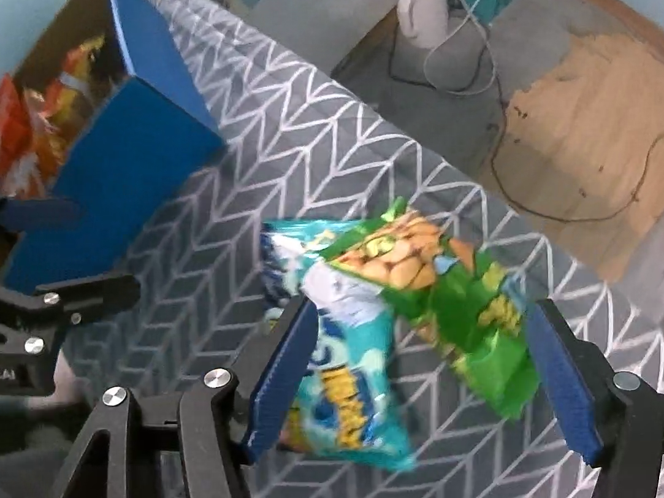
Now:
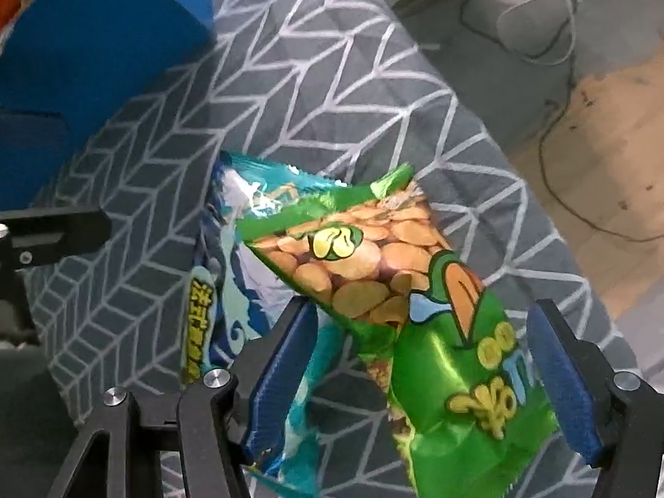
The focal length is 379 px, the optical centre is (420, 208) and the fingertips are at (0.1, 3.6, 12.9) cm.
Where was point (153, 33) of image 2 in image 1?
[179, 147]
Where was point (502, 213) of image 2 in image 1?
[472, 208]
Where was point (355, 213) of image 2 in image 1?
[381, 232]
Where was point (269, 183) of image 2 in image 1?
[310, 234]
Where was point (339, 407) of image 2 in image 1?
[403, 380]
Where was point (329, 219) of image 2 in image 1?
[367, 238]
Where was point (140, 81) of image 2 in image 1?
[169, 189]
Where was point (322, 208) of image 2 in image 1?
[359, 234]
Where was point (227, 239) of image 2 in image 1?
[291, 281]
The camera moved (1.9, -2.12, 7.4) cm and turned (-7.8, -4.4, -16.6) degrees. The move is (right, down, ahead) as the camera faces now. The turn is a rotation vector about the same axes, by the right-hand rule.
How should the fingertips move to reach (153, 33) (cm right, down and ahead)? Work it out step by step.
In image 1: (179, 147)
Lens distortion: too large to triangulate
Depth by eye ≈ 15.5 cm
Right of the camera ≈ -14.9 cm
Down from the camera ≈ -9.7 cm
Offset = (right, down, depth) − fingertips = (-14.9, -9.7, 15.5) − (0.1, 3.6, 12.9) = (-15.0, -13.3, 2.6) cm
Would closing now pinch that exact spot? no
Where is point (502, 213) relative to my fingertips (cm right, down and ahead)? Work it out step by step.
In image 1: (472, 208)
Lens distortion: small
Corrected for the turn = (472, 208) rotated by (7.8, 4.4, 16.6) degrees = (507, 176)
Shift in y = 176 − 213 = -37 px
Pixels from centre = 176 − 208 = -32 px
Depth = (focal length × move down − pixels from centre × move ahead) ÷ shift = (379 × (-2.12) − (-32) × 7.4) ÷ (-37) = (-803.48 − (-236.8)) ÷ (-37) = -566.68 ÷ (-37) = 15.3 cm
Right of the camera = (x − centre x) × depth ÷ focal length = (502 − 420) × 15.3 ÷ 379 = 3.3 cm
Down from the camera = (y − centre y) × depth ÷ focal length = (213 − 208) × 15.3 ÷ 379 = 0.2 cm
Offset = (right, down, depth) − fingertips = (3.3, 0.2, 15.3) − (0.1, 3.6, 12.9) = (3.2, -3.4, 2.4) cm
Would closing now pinch that exact spot? no
